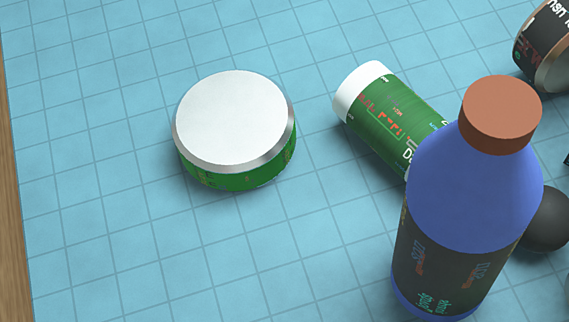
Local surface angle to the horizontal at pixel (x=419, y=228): 89 deg
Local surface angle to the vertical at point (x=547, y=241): 26 deg
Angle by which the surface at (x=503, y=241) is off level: 90 deg
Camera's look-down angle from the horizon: 60 deg
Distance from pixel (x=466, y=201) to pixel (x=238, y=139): 19.6cm
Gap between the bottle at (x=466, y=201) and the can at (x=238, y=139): 9.6cm
